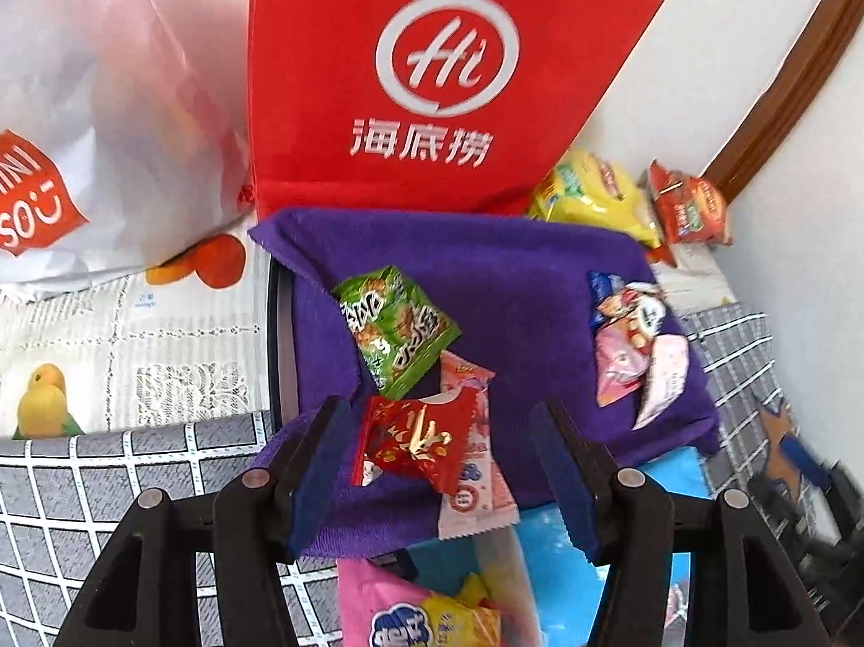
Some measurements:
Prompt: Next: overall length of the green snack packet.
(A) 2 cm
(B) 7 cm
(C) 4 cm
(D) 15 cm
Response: B

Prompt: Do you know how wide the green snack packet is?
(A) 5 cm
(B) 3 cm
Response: A

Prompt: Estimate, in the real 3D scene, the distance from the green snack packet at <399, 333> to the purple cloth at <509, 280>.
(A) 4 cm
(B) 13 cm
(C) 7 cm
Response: B

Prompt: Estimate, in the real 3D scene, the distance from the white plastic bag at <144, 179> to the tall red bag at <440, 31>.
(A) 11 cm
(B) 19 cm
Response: B

